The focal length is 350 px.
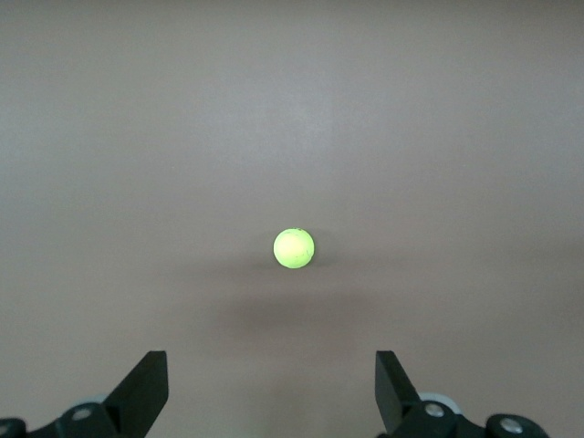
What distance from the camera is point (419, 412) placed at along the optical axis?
0.333 ft

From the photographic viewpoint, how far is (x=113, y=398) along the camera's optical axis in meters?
0.115

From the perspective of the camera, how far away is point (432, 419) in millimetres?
98

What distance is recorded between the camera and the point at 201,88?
1.666 ft

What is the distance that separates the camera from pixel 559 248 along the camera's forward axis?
0.533 metres

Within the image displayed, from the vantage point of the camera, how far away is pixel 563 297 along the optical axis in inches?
21.51

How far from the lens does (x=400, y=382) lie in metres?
0.120

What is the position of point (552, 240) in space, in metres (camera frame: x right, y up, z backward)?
(0.392, -0.027, -0.533)

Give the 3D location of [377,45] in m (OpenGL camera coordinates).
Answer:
(0.117, 0.252, -0.499)

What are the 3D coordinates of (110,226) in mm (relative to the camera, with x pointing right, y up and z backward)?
(-278, -6, -532)

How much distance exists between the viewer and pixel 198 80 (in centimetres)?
50.7

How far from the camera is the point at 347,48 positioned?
500 millimetres
